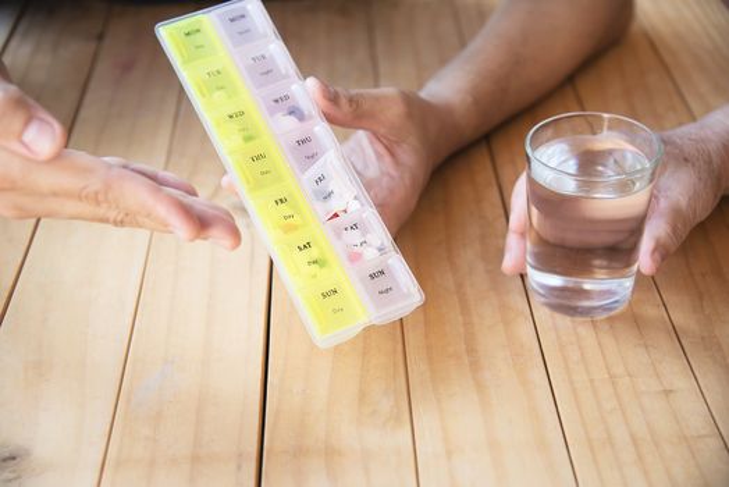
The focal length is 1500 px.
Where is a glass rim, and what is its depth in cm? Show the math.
Position in the image: (597, 177)
Edge pixels: (525, 139), (662, 153)
Span in pixels = √((662 − 525)² + (153 − 139)²) = 138 px
Physical span ≈ 7.3 cm
Depth = focal length × physical span / span in pixels = 1500 × 7.3 / 138 = 79.3 cm
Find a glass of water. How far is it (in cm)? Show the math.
Position in the image: (587, 209)
Edge pixels: (576, 315), (597, 113)
Span in pixels = √((597 − 576)² + (315 − 113)²) = 203 px
Physical span ≈ 11.1 cm
Depth = focal length × physical span / span in pixels = 1500 × 11.1 / 203 = 82.0 cm
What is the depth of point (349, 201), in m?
0.821
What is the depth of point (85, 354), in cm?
85.3
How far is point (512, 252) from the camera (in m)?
0.883
